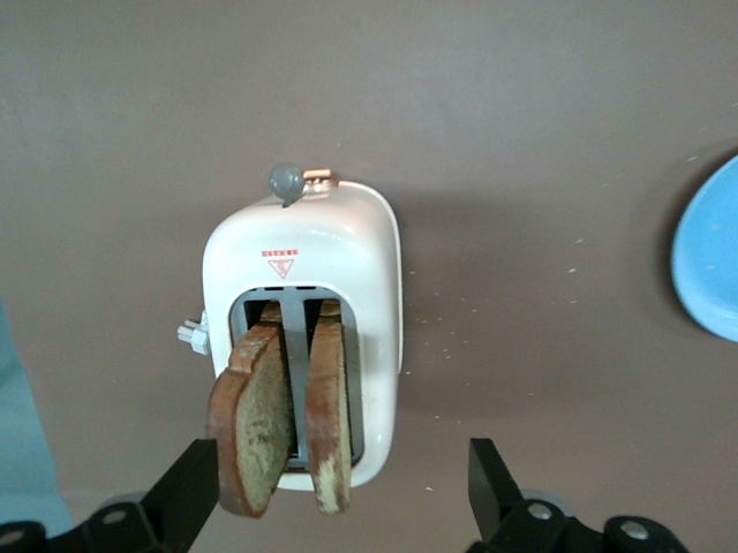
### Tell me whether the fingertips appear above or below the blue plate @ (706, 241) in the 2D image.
The fingertips appear below the blue plate @ (706, 241) in the 2D image.

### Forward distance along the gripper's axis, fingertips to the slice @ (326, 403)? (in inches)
About 3.2 inches along the axis.

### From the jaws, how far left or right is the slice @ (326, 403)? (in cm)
Approximately 1.5 centimetres left.

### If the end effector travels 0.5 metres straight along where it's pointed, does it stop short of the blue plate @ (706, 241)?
no

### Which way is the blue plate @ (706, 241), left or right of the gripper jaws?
I'd say right.

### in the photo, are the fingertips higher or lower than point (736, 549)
In the photo, the fingertips appear higher than point (736, 549).

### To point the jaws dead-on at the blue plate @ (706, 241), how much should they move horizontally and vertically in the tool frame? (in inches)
Go 12.7 inches right and 3.0 inches up.

